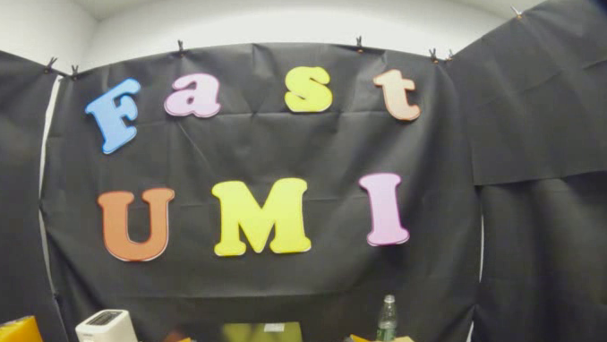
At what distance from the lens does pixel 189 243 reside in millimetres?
932

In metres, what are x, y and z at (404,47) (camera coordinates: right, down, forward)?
(0.566, -0.804, 1.392)

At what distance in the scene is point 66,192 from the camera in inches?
31.36

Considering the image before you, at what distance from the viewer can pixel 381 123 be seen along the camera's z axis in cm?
118.2

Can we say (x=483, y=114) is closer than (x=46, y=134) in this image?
No

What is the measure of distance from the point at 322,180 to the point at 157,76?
2.879 feet

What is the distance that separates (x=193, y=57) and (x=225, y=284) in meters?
1.115

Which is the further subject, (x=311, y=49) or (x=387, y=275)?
(x=311, y=49)

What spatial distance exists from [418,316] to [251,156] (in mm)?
983

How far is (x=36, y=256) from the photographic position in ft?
2.114

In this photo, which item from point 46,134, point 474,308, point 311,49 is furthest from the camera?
point 311,49

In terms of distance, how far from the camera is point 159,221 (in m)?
0.928

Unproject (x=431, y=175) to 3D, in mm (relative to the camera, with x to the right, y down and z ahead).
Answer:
(545, -5, 1147)

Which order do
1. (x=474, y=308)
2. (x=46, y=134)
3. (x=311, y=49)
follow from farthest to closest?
1. (x=311, y=49)
2. (x=474, y=308)
3. (x=46, y=134)

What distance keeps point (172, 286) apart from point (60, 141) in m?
0.794

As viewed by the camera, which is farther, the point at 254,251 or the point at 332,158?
the point at 332,158

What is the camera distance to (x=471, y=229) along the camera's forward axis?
1.076m

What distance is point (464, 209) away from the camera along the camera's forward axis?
1105 millimetres

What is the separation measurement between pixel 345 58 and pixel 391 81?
0.244 metres

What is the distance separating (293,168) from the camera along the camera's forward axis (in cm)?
108.9

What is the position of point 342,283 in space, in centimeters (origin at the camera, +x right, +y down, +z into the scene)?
(15.0, 45.0, 95.2)

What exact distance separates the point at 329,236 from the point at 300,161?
338 mm

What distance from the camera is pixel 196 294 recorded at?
87.4cm
